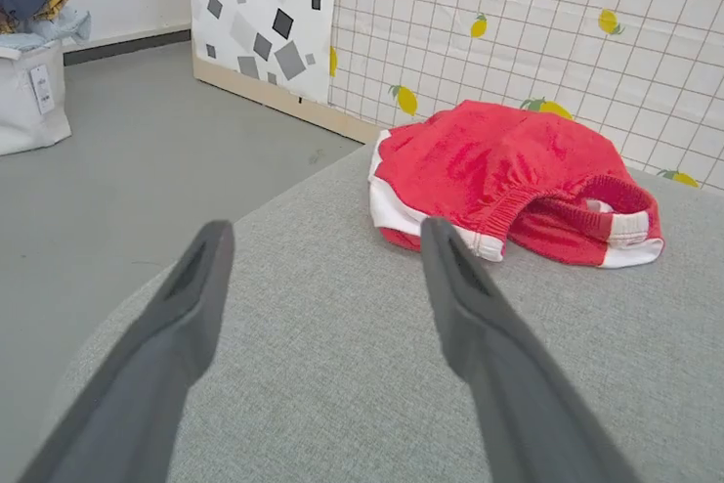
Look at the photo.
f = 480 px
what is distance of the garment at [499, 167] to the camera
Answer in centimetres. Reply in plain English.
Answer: The camera sees the garment at [499, 167] at a depth of 33 cm.
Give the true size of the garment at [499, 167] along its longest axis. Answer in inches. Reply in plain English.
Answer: At its longest, the garment at [499, 167] measures roughly 8 in.
